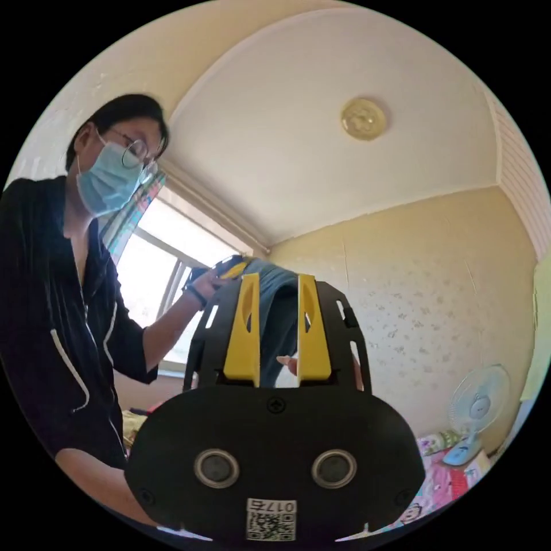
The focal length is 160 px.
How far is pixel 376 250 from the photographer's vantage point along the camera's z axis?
147.0cm

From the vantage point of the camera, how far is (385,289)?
50.34 inches

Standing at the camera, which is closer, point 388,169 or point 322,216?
point 388,169

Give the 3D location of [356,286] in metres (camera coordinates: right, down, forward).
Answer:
(0.795, 0.054, 1.476)

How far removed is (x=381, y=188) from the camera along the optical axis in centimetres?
133.7

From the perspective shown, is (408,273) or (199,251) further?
(199,251)

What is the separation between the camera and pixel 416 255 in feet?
3.830

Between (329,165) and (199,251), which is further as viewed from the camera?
(199,251)

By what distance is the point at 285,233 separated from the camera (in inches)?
91.23

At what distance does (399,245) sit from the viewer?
4.309ft

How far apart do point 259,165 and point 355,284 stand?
62.66 inches

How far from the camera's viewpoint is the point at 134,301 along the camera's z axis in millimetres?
1243

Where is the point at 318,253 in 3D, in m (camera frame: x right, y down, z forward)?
(0.523, -0.344, 1.930)

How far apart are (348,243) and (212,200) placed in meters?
1.818

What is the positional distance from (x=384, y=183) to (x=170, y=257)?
2501mm

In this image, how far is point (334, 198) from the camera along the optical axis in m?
1.640

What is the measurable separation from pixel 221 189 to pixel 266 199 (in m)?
0.595

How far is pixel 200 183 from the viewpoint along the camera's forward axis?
1.715 metres

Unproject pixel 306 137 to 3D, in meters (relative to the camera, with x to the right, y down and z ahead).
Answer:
(0.271, -1.291, 1.084)

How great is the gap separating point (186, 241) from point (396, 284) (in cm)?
234.8

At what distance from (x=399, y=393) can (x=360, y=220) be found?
1.840 m
